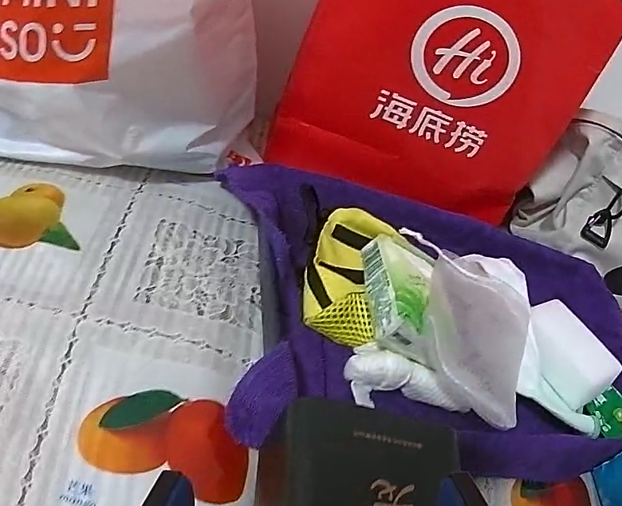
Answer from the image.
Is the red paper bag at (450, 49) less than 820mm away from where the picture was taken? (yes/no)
Yes
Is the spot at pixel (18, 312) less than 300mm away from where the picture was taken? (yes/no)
Yes
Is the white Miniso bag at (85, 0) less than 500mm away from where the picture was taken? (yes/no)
Yes
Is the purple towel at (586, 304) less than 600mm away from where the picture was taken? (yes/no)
Yes
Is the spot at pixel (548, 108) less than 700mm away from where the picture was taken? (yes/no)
Yes
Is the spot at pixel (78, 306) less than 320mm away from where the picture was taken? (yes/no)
Yes
